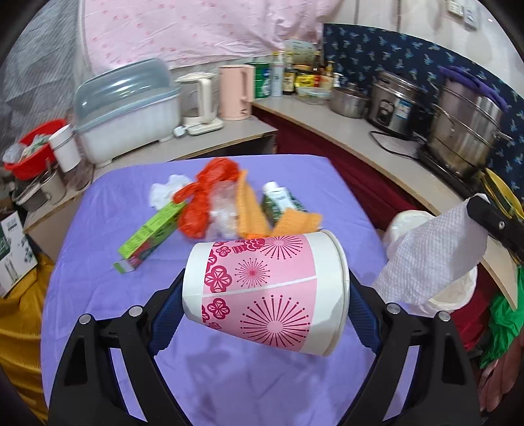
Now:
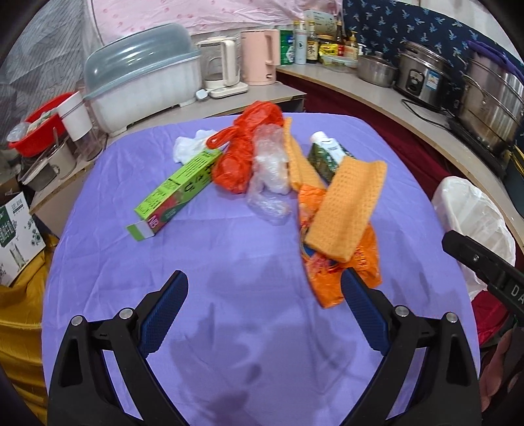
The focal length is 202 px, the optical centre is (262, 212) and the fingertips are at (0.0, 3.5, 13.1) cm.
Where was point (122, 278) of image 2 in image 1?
[110, 302]
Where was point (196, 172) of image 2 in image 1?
[165, 221]
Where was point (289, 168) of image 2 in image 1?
[239, 219]
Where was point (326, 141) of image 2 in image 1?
[275, 191]
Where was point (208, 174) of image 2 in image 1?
[175, 222]
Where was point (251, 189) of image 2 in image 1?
[208, 237]
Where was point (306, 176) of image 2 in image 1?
[255, 224]
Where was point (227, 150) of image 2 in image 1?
[190, 202]
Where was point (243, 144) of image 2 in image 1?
[202, 198]
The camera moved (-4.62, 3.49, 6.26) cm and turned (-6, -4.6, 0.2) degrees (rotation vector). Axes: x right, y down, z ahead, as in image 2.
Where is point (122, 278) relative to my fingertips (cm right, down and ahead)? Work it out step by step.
Same point in image 1: (110, 302)
Lens distortion: too large to triangulate
Estimated depth ≈ 19.1 cm
Right of the camera ≈ -17.0 cm
Down from the camera ≈ 7.9 cm
From the fingertips = (right, down, depth) - fingertips = (-17.0, 7.9, 19.1) - (0.0, 3.5, 13.1) = (-17.0, 4.4, 6.0) cm
Between the fingers? no
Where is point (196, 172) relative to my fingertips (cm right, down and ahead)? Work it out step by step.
Same point in image 1: (165, 221)
Lens distortion: too large to triangulate
Estimated depth ≈ 25.0 cm
Right of the camera ≈ -8.7 cm
Down from the camera ≈ -5.3 cm
From the fingertips = (right, down, depth) - fingertips = (-8.7, -5.3, 25.0) - (0.0, 3.5, 13.1) = (-8.7, -8.8, 11.9) cm
Between the fingers? no
